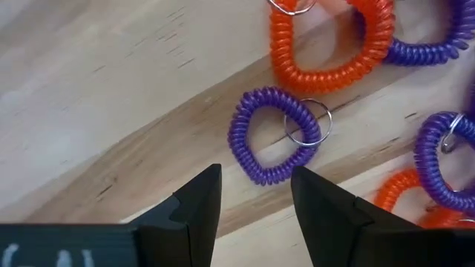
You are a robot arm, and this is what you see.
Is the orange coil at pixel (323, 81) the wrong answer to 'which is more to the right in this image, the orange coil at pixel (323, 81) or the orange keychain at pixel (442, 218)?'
yes
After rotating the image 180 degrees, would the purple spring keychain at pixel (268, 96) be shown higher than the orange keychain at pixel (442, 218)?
no
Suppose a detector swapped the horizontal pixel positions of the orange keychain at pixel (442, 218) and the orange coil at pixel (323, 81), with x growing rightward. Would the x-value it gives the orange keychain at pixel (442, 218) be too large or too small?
too small
